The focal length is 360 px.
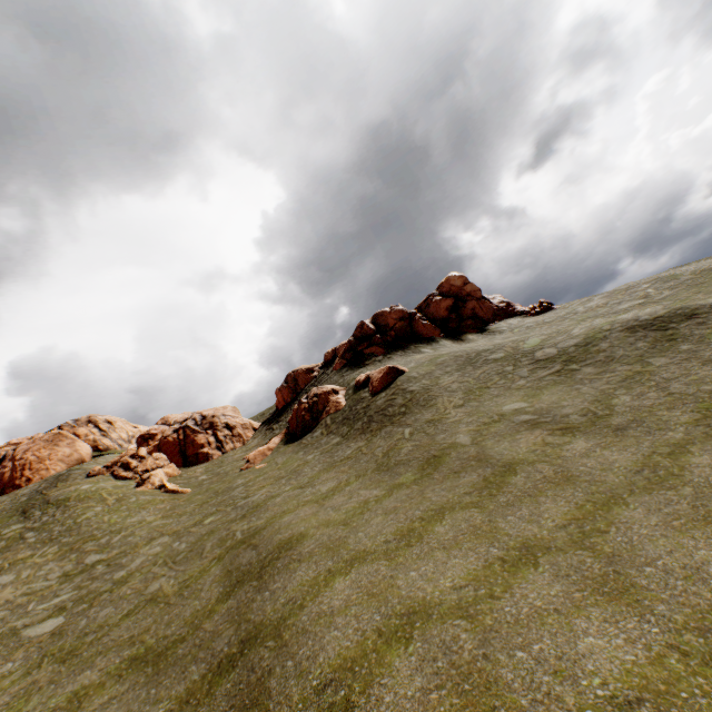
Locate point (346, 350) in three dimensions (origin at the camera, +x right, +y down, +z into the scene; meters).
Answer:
(-0.97, -0.51, 36.59)

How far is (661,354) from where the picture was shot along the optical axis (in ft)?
50.4

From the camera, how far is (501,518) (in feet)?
30.3

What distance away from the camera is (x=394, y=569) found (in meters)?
8.45

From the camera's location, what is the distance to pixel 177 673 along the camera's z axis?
8.52 meters

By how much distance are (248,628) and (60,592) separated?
12.9 metres

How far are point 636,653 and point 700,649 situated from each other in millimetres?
783

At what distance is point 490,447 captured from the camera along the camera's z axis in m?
13.5

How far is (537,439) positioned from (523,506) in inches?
165

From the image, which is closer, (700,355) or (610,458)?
(610,458)

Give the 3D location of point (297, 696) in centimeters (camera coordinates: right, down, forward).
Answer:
(-99, 581, 606)

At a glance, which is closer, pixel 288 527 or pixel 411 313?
pixel 288 527

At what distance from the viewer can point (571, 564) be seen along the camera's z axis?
22.8 ft

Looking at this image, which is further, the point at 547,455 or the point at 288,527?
the point at 288,527

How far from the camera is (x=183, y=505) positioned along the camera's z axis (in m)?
23.0

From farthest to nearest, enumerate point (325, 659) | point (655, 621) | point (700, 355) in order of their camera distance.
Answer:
1. point (700, 355)
2. point (325, 659)
3. point (655, 621)

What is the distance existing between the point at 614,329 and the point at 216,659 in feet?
71.6

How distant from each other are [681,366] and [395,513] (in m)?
12.6

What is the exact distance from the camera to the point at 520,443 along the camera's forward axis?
1312 centimetres

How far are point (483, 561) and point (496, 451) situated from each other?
5.93 metres

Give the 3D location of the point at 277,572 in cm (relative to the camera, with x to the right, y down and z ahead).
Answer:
(-228, 628, 1034)

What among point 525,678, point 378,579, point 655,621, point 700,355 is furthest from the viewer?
point 700,355

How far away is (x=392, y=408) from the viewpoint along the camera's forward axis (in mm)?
22031
